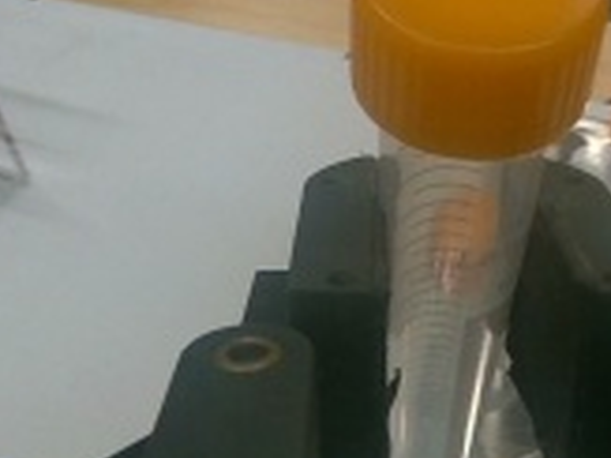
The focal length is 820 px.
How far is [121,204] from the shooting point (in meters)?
0.36

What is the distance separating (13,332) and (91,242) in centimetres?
4.9

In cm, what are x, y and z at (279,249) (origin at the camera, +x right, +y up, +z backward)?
(-1.0, -0.8, -33.6)

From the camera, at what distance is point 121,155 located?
38.8 centimetres

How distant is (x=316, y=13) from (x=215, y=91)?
0.11m

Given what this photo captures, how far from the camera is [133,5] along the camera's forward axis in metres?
0.52

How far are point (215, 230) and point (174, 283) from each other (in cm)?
3.0

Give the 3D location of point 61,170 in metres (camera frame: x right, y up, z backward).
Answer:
(-0.109, 0.026, -0.384)

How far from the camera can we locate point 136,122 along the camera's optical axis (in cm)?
40.3

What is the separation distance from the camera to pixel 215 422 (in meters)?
0.06

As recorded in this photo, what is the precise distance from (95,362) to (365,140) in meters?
0.15

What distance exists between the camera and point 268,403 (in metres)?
0.07

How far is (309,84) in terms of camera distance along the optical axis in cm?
40.9

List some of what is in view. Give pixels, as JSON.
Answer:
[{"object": "orange-capped tube", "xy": [459, 238]}]

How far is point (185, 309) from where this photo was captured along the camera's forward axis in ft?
1.05
